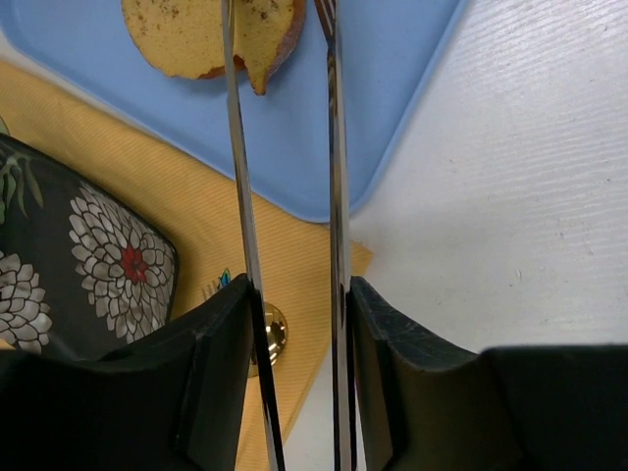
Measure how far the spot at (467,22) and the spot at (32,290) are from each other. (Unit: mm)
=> 384 millimetres.
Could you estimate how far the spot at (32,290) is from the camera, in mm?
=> 334 millimetres.
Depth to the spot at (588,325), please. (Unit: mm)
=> 177 millimetres.
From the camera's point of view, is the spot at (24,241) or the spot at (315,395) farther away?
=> The spot at (24,241).
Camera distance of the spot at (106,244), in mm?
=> 286 millimetres.
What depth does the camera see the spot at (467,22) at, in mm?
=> 167 millimetres.
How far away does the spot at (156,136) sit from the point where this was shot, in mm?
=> 250 millimetres.
